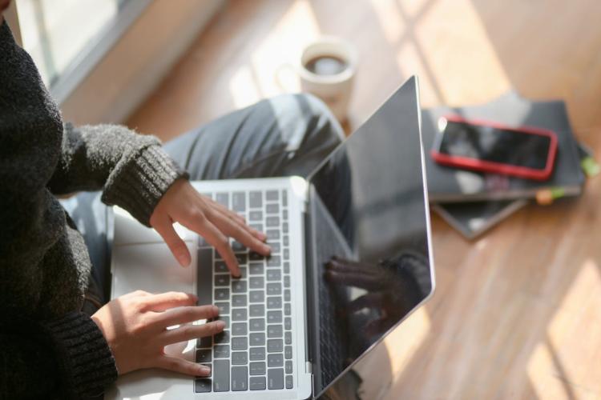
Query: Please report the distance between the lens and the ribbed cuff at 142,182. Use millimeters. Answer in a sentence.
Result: The ribbed cuff at 142,182 has a depth from the camera of 1296 millimeters.
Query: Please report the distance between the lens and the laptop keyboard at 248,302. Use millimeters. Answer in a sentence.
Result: The laptop keyboard at 248,302 has a depth from the camera of 1323 millimeters.
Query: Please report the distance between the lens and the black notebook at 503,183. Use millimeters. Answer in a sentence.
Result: The black notebook at 503,183 has a depth from the camera of 1652 millimeters.
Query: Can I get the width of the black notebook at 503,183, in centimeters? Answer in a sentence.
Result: Measured across, the black notebook at 503,183 comes to 15.2 centimeters.
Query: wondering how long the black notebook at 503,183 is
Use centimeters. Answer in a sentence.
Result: The length of the black notebook at 503,183 is about 22.9 centimeters.
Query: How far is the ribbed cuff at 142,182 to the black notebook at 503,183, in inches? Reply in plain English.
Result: Straight-line distance, the ribbed cuff at 142,182 to the black notebook at 503,183: 23.9 inches.
